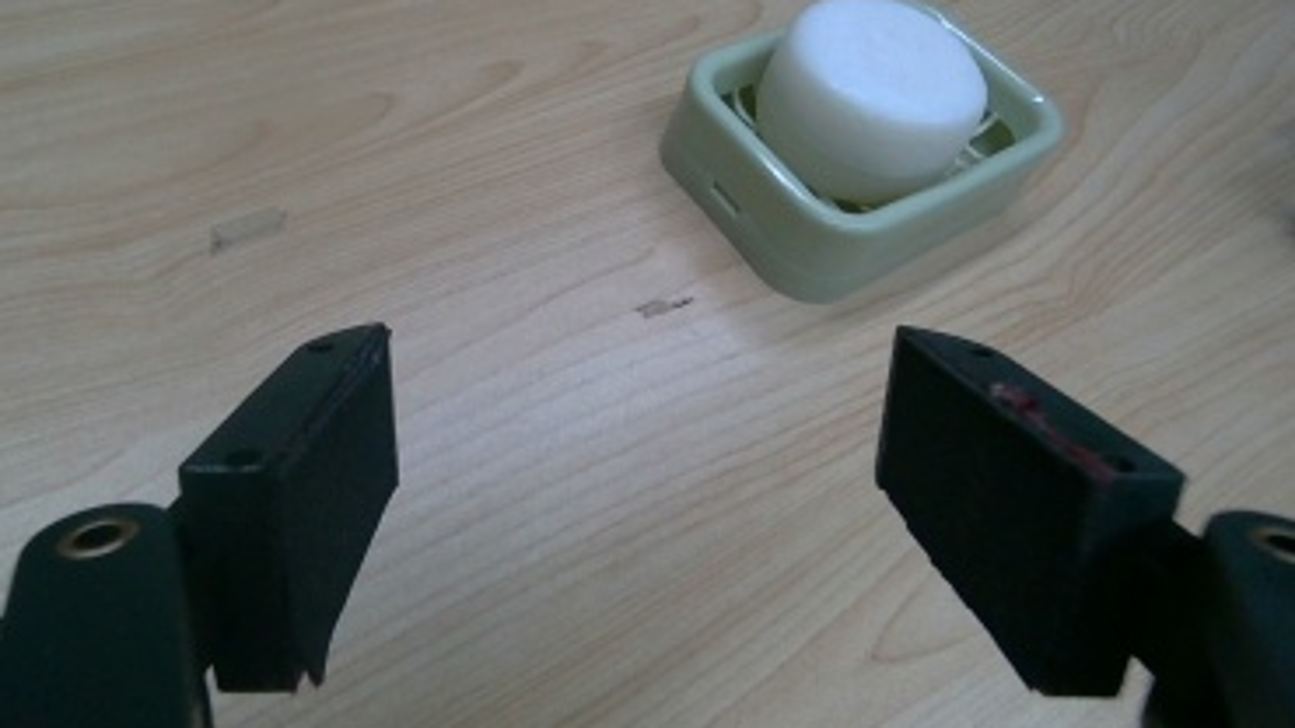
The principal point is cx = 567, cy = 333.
Input: Give me the signed offset of the round white soap bar from the camera along each of the axes x right, y down, z forward, in centimetres.
Output: [8.8, -6.9, 21.9]
